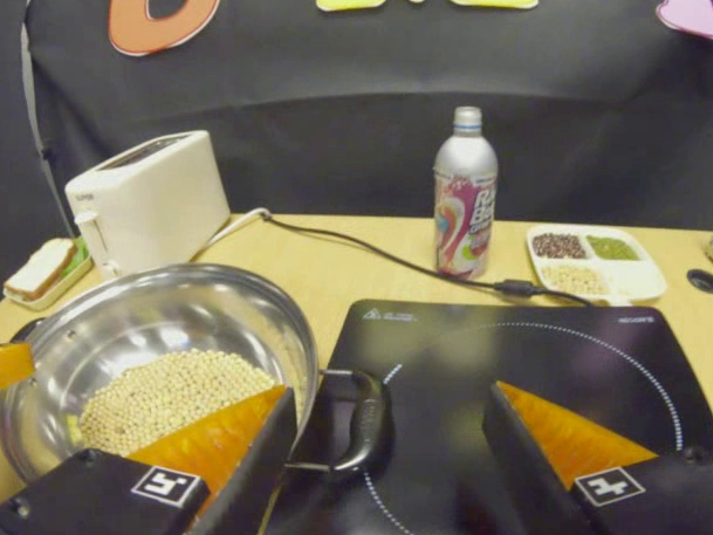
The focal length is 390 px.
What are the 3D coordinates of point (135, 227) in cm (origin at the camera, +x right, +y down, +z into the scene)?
(-25.9, -4.9, 38.3)

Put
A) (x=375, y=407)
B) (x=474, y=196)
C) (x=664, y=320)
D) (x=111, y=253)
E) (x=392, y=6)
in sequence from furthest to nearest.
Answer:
(x=392, y=6), (x=111, y=253), (x=474, y=196), (x=664, y=320), (x=375, y=407)

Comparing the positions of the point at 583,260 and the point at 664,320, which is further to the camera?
the point at 583,260

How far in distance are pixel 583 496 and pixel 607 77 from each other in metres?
0.66

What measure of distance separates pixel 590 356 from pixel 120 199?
1.582ft

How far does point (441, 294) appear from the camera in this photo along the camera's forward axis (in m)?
0.39

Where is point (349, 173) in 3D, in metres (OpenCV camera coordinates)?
(-0.014, -0.186, 0.645)

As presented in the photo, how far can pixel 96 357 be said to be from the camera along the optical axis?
27.7 centimetres

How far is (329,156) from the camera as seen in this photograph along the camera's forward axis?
63.3 cm

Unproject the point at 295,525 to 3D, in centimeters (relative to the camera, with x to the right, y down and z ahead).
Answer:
(-3.6, 15.6, 15.4)

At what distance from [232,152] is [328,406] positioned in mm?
591

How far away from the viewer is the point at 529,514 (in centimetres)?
8.0

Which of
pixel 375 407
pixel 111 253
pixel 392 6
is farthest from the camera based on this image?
pixel 392 6

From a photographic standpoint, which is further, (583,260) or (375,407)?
(583,260)

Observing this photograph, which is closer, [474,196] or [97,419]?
[97,419]

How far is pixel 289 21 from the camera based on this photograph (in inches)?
19.59

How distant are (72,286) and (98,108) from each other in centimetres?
48.6

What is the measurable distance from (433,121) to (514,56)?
0.19m

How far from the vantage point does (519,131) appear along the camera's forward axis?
1.774ft

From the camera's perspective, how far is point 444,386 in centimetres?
23.4

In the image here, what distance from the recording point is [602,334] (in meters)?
0.25

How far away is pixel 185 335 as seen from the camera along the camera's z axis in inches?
12.25

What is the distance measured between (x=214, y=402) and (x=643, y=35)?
803mm
